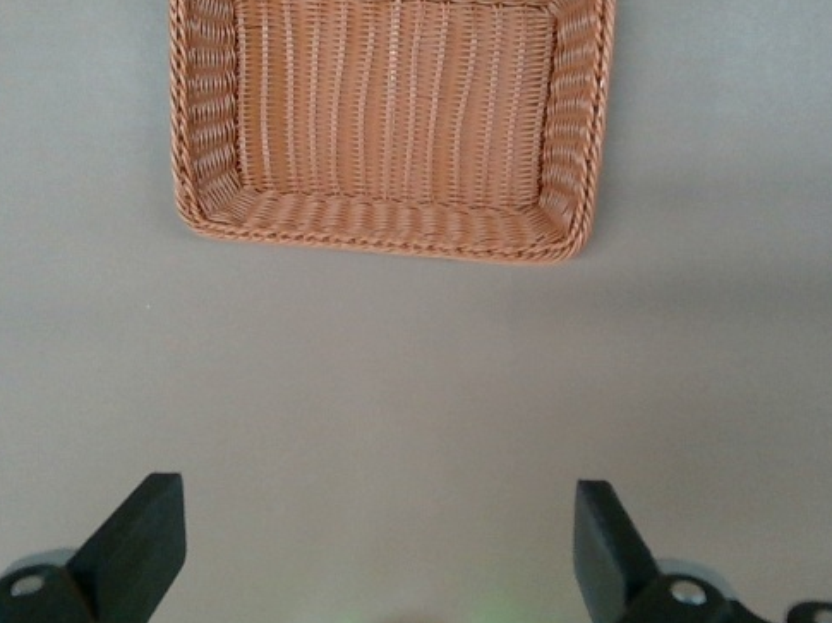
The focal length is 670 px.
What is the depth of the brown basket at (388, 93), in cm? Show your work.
Physical size ≈ 34.4 cm
Opposite edges: (172, 77), (603, 108)
Size in pixels = sqrt((603 - 172)^2 + (108 - 77)^2) = 432 px
Depth = focal length * physical size / size in pixels = 670 * 34.4 / 432 = 53.4 cm
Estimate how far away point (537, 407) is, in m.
0.650
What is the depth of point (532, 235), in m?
0.569
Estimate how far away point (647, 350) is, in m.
0.633
